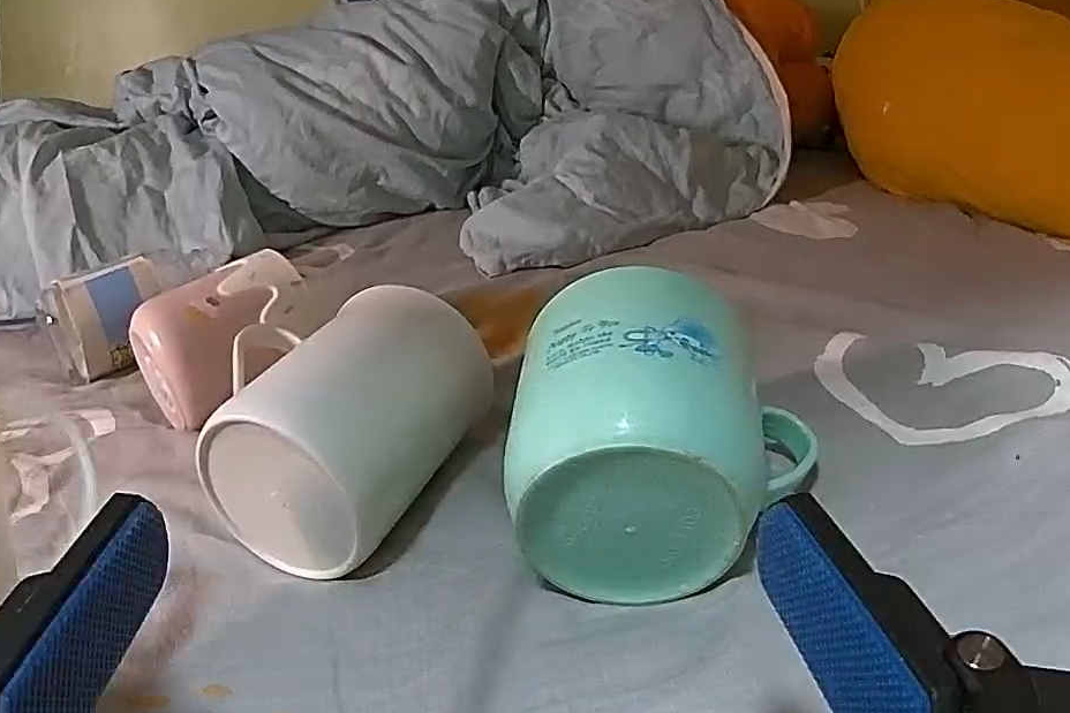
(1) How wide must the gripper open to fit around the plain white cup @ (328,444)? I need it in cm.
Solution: 7.2
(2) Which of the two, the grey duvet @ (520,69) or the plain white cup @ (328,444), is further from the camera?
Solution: grey duvet
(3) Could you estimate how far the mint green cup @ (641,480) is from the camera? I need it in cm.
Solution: 19.2
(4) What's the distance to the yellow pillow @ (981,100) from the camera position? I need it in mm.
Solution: 506
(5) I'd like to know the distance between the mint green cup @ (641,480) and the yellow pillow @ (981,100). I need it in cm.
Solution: 57.3
